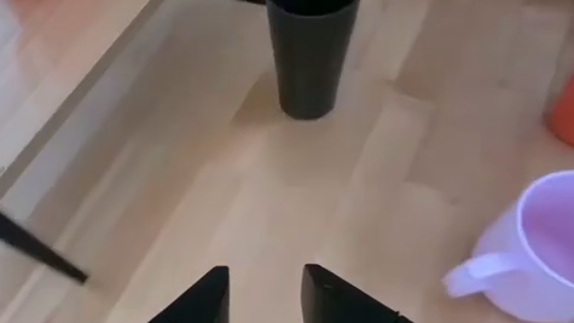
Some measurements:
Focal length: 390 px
quick check: the handle left or right of the tool tip
A: right
B: left
Answer: A
quick check: the mug near (539, 266) left or right of the tool tip
A: right
B: left
Answer: A
how much further forward from the fingertips to the handle
A: 7.0 cm
B: 13.8 cm
C: 27.3 cm
Answer: B
Would the mug near (539, 266) remain out ahead of the end effector after it moves 5.4 cm forward?
A: Yes
B: No
Answer: A
